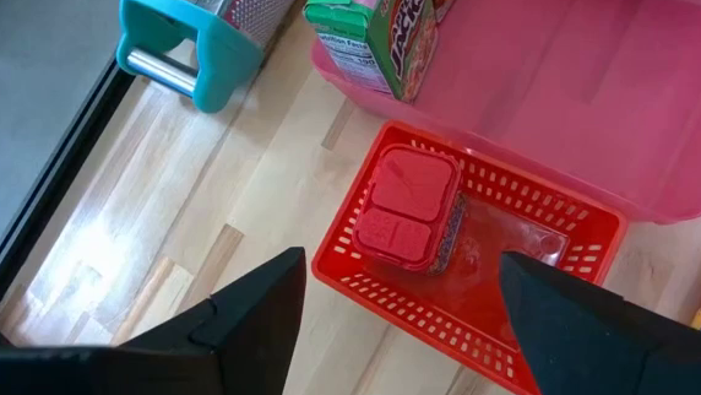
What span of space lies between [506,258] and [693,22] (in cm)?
29.6

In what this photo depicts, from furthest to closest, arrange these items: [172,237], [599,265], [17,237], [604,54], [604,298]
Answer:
[17,237] → [172,237] → [604,54] → [599,265] → [604,298]

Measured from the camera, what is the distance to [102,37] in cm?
149.1

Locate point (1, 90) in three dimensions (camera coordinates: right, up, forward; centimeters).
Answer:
(-136.7, 42.1, 160.2)

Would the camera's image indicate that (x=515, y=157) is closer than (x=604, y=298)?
No

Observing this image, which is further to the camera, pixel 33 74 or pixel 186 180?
pixel 33 74

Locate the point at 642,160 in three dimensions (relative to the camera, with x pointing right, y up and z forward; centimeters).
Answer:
(19.8, 2.5, 25.8)

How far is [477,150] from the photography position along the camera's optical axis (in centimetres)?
23.8

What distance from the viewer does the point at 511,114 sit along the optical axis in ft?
0.96

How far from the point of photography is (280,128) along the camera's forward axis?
35.1 centimetres

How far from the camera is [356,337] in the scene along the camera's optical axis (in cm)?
29.1

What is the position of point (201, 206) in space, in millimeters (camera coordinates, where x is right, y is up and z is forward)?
(-132, -8, 357)

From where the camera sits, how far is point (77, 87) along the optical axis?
58.09 inches

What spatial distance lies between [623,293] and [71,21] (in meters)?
1.96

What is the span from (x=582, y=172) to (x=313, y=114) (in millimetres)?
215

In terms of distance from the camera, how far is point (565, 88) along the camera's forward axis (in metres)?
0.28

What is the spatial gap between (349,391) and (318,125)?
0.21m

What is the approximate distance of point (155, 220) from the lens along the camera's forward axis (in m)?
0.37

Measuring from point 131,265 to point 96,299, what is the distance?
47 mm

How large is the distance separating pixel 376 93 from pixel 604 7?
0.615 feet

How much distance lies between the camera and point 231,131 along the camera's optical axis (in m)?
0.36

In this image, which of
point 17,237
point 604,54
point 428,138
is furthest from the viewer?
point 17,237
